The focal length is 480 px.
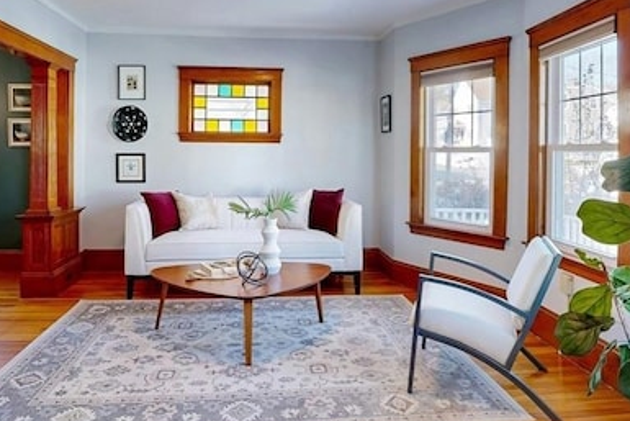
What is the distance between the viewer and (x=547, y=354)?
10.4ft

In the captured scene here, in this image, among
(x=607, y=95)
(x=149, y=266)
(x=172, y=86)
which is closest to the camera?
(x=607, y=95)

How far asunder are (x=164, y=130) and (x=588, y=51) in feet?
12.9

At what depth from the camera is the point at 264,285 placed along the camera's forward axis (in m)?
3.15

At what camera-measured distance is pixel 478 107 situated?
4133 millimetres

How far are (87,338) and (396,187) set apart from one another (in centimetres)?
303

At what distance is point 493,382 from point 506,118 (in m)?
2.03

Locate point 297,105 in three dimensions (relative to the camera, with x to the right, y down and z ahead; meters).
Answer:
(-0.20, -1.17, 5.17)

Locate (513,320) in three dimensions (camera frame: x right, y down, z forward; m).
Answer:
(1.02, 0.55, 2.58)

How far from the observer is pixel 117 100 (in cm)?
494

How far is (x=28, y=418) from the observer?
2.33 m

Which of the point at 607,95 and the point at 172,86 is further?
the point at 172,86

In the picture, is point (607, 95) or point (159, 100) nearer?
point (607, 95)

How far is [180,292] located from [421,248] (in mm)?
2282

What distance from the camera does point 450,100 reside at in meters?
4.37

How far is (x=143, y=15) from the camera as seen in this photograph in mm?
4352

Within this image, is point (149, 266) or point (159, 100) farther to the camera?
point (159, 100)

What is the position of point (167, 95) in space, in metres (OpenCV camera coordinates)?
(-1.58, -1.24, 4.98)

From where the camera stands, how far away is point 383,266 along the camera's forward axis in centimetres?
520

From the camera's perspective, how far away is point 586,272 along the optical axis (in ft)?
9.47

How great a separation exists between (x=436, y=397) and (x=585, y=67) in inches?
87.6

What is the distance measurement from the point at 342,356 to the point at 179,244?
6.24 ft

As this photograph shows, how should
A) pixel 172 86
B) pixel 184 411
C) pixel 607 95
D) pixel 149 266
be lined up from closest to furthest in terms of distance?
1. pixel 184 411
2. pixel 607 95
3. pixel 149 266
4. pixel 172 86
